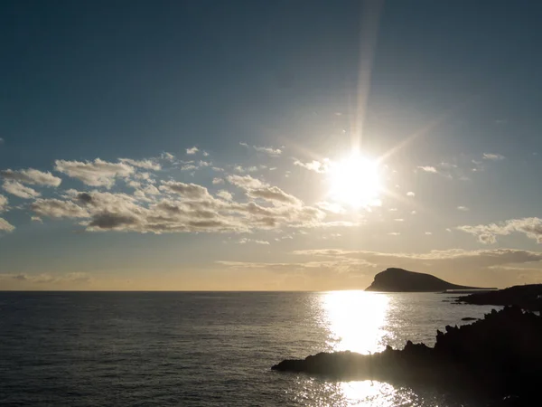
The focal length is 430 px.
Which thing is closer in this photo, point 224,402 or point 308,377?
point 224,402

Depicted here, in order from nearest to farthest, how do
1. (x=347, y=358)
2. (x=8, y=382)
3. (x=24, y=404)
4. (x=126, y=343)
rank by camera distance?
(x=24, y=404)
(x=8, y=382)
(x=347, y=358)
(x=126, y=343)

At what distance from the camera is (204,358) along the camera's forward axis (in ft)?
213

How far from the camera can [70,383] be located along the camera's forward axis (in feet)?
160

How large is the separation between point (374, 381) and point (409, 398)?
734cm

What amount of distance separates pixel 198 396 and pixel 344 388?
16.1 m

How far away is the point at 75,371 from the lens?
2172 inches

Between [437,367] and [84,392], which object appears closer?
[84,392]

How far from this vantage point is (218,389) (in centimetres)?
4791

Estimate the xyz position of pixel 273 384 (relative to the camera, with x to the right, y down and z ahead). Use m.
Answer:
(0.26, 20.62, 49.50)

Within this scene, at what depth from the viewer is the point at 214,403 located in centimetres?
4272

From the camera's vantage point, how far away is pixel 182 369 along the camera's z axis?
2255 inches

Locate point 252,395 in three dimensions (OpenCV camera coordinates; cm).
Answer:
(-194, 2009, 4550)

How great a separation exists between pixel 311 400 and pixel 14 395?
29890 mm

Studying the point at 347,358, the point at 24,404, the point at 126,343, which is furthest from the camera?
the point at 126,343

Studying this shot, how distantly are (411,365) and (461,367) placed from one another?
19.0ft

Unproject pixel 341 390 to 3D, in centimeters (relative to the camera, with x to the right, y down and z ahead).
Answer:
(767, 2045, 4766)

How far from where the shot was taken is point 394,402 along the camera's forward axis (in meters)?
43.2

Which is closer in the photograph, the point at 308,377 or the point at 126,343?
the point at 308,377

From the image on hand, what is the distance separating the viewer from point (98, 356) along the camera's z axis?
215ft

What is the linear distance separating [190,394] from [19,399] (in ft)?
54.0

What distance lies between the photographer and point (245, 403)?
42.8m

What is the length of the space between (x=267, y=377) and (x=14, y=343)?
171 ft
